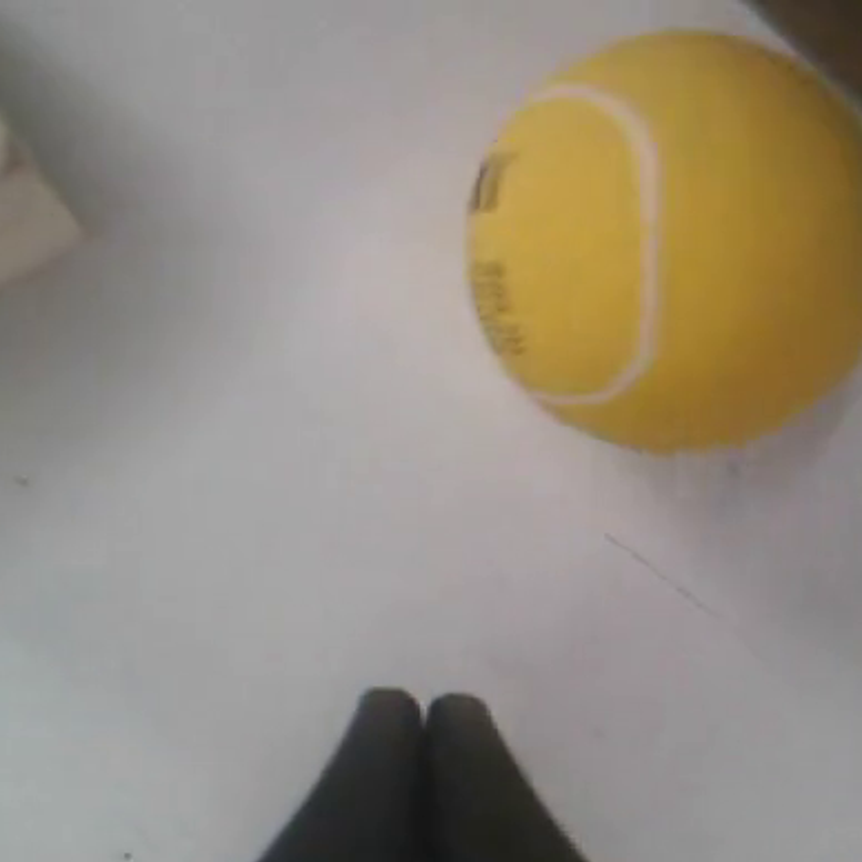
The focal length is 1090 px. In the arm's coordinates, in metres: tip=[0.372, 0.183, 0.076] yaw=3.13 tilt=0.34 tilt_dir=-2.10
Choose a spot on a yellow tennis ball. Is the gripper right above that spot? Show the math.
Yellow tennis ball: at (680, 236)
Spot straight below the gripper: (344, 643)
Offset right in the picture ≈ 0.031 m
Offset up in the picture ≈ 0.060 m
Picture right, in the arm's axes = (cos(yaw), sin(yaw)) = (cos(3.13), sin(3.13)) = (-1.000, 0.012)
Picture up, in the arm's axes = (-sin(yaw), cos(yaw)) = (-0.012, -1.000)
Move = offset right × picture right + offset up × picture up = 0.031 × (-1.000, 0.012) + 0.060 × (-0.012, -1.000) = (-0.032, -0.060) m
Target = tip + move = (0.372, 0.183) + (-0.032, -0.060) = (0.340, 0.123) m
Length of the move = √((-0.032)² + (-0.060)²) = 0.068 m
Lined up (within 0.02 m)? 0.068 ≥ 0.02, so no
